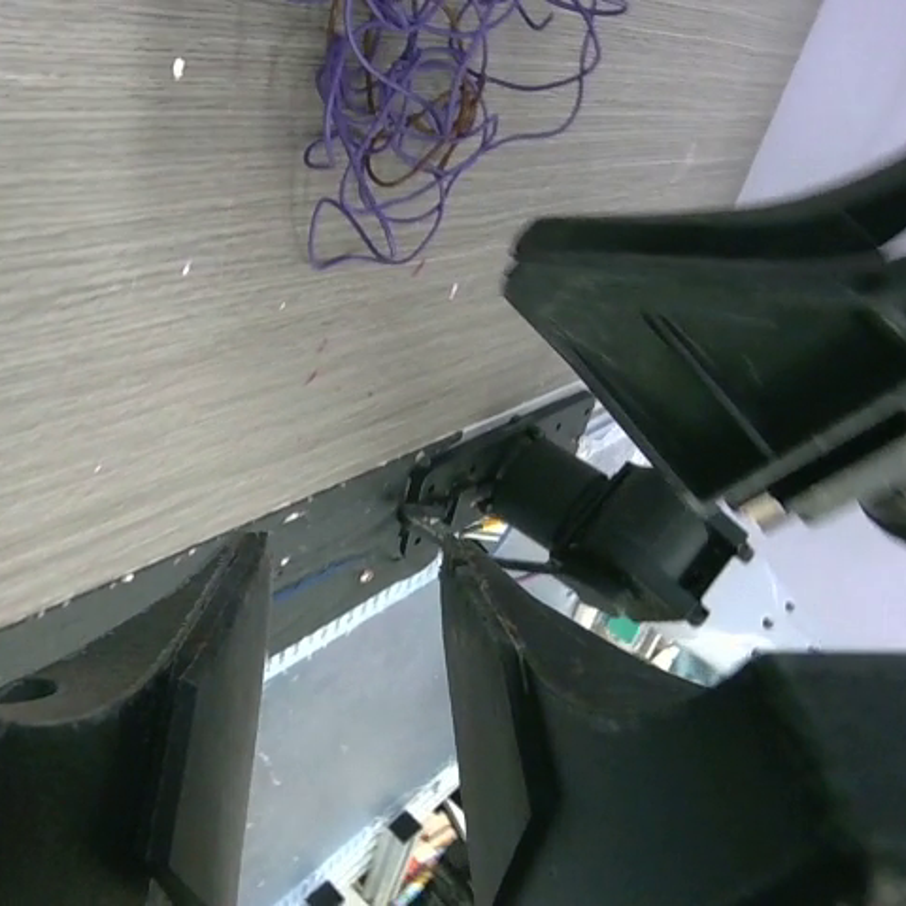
[INFO] forward gap from the jaw tips along the tool axis to the purple coil near column 402, row 74 (mm): 201
[INFO] required lateral move for the purple coil near column 402, row 74: right
